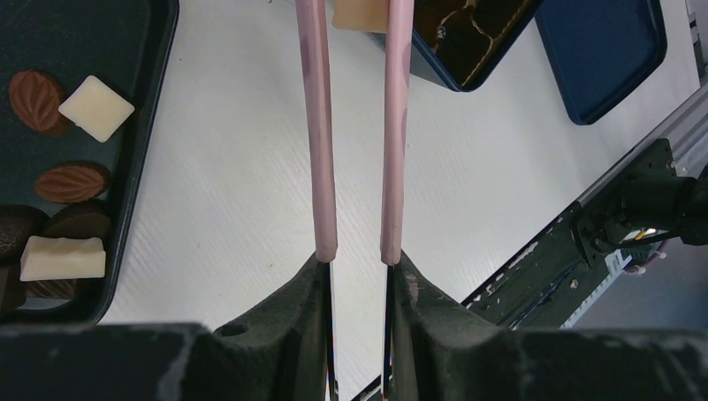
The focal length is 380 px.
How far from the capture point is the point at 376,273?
0.324 m

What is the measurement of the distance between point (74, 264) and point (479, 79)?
0.282m

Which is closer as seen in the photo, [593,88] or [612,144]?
[593,88]

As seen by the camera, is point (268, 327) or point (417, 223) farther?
point (417, 223)

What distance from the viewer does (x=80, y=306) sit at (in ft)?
0.745

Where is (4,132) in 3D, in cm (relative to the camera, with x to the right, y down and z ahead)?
(-19.3, -3.8, 21.6)

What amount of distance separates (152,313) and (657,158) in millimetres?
575

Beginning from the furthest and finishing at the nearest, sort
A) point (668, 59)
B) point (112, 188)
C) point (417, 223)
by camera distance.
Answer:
point (668, 59) > point (417, 223) > point (112, 188)

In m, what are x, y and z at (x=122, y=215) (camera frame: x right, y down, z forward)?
(-0.134, 0.009, 0.223)

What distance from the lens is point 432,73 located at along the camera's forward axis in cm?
27.6

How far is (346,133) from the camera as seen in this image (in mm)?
301

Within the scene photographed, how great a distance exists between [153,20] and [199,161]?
89 millimetres

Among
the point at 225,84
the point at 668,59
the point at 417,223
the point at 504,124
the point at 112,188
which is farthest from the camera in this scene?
the point at 668,59

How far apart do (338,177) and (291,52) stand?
97mm

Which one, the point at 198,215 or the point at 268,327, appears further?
the point at 198,215

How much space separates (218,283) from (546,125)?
350 mm

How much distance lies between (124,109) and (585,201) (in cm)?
45.4

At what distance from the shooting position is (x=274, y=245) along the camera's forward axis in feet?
0.937

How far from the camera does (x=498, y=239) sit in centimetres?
38.0

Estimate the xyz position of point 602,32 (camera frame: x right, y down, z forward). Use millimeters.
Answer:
(274, -186, 412)

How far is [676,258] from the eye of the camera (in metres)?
0.525

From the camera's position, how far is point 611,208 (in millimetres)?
436

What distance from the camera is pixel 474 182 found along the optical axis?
0.359 m
